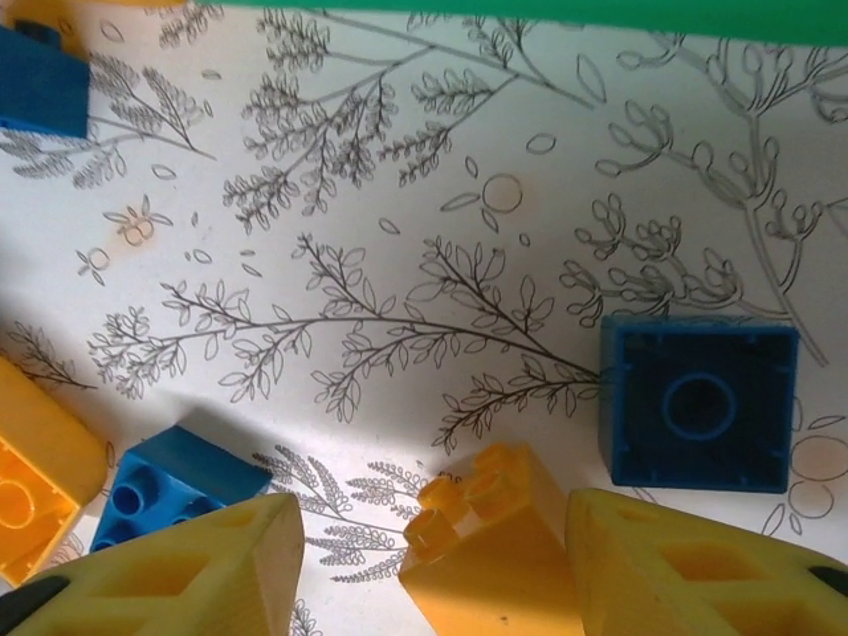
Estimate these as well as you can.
- What's the forward offset of the larger blue brick @ column 45, row 82 from the fingertips along the tool axis? [cm] Leave out the unit.
= 6.4
- What's the forward offset of the blue lego @ column 696, row 390 from the fingertips along the tool axis? [cm] Leave out the unit.
= 1.5
- Aligning with the larger blue brick @ column 45, row 82. Lateral correction? Vertical correction? [cm] Leave out the unit. Count right and down as positive.
= [-9.1, -7.1]
- Where is the blue lego @ column 696, row 390 left-right relative to the gripper fingers, and how far? [cm] Leave out the unit. Use signs: + is right.
= 5.1
